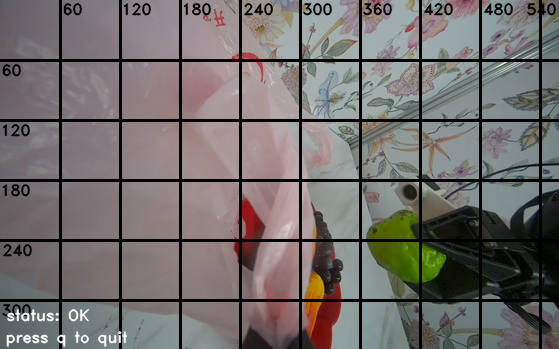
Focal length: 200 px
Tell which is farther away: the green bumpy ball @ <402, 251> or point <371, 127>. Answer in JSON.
{"estimate": "point <371, 127>"}
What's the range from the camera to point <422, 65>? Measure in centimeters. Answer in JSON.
{"estimate_cm": 64.2}
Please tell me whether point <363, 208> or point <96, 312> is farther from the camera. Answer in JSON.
{"estimate": "point <363, 208>"}
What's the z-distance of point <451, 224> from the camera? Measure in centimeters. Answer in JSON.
{"estimate_cm": 20.2}
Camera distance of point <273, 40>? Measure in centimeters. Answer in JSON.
{"estimate_cm": 52.8}
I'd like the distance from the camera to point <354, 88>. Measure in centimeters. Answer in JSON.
{"estimate_cm": 70.4}
